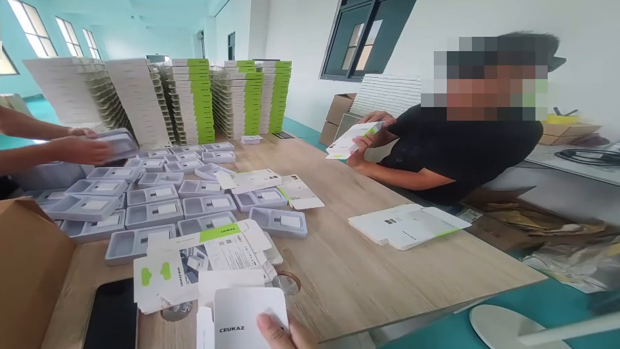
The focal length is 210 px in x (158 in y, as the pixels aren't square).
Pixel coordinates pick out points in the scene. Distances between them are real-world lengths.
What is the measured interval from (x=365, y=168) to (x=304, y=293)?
60.2 cm

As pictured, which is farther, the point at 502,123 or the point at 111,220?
the point at 502,123

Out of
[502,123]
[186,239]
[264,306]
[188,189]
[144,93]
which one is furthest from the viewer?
[502,123]

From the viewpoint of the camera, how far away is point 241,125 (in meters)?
1.023

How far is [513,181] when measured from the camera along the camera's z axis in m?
1.984

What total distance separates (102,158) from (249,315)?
539mm

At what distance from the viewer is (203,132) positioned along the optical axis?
922 mm

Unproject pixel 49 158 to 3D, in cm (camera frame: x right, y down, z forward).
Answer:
(-56.5, -4.9, 30.7)

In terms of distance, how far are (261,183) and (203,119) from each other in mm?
560

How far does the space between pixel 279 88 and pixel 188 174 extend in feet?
2.500

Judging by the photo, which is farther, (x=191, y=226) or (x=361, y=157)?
(x=361, y=157)

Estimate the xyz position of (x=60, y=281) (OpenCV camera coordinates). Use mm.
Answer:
(-443, 271, 263)

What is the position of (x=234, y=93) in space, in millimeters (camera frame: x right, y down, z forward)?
(-330, -496, 916)

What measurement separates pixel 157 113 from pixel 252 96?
0.452 m

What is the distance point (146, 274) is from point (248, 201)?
0.333 meters

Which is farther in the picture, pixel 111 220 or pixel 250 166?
pixel 250 166

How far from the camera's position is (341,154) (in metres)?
0.789

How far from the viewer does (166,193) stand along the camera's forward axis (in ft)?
1.733

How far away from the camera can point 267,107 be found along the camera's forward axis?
111.6 centimetres

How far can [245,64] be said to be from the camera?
0.933 meters

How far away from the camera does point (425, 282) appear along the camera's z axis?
1.687ft

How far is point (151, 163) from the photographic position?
26.30 inches

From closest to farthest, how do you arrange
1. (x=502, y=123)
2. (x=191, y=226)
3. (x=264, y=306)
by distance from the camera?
1. (x=264, y=306)
2. (x=191, y=226)
3. (x=502, y=123)
